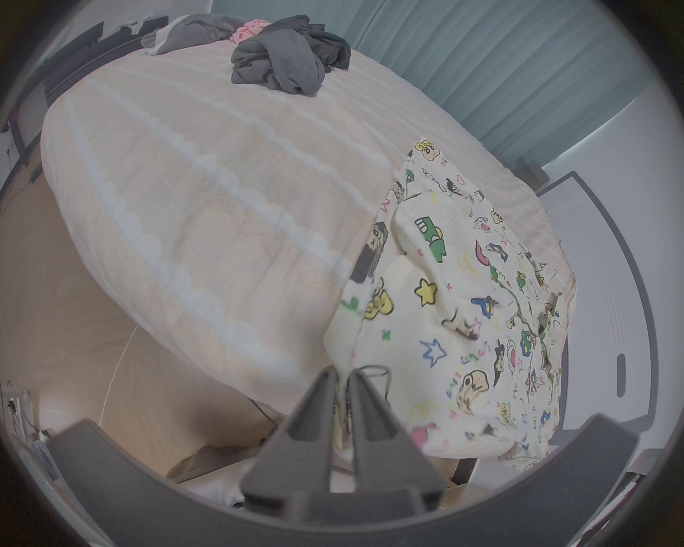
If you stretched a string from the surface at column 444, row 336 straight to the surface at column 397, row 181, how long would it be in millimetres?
168
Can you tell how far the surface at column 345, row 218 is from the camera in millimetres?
150
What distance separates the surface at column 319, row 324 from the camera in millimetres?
116
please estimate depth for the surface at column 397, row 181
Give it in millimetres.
193
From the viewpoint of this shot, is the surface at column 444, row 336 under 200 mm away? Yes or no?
yes
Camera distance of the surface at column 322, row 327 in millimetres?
116
